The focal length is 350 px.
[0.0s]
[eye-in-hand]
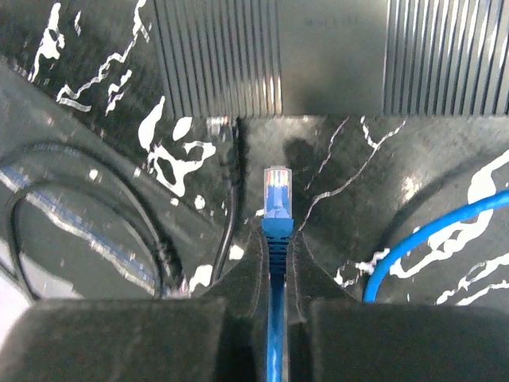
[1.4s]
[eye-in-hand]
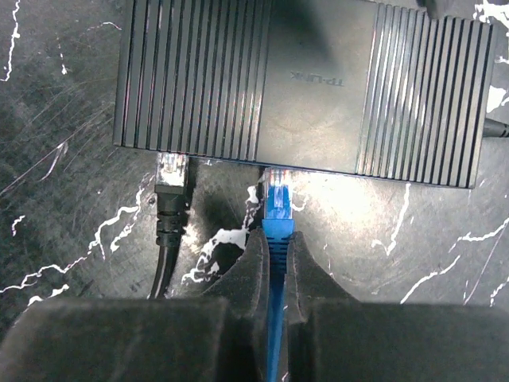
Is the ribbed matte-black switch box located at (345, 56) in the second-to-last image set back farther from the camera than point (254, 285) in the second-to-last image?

Yes.

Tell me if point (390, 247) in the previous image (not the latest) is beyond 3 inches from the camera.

Yes.

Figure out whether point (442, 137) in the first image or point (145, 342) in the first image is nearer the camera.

Point (145, 342) in the first image.

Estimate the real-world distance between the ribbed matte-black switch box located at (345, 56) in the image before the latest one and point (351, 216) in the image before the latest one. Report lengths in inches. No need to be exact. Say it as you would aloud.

Three inches.

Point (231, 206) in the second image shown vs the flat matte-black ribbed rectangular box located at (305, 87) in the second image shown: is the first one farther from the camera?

Yes.

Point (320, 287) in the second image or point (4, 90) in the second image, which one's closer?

Point (320, 287) in the second image.

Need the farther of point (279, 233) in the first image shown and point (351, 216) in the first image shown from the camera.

Point (351, 216) in the first image shown.

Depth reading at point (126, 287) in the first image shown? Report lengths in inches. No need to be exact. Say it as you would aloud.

Nine inches.

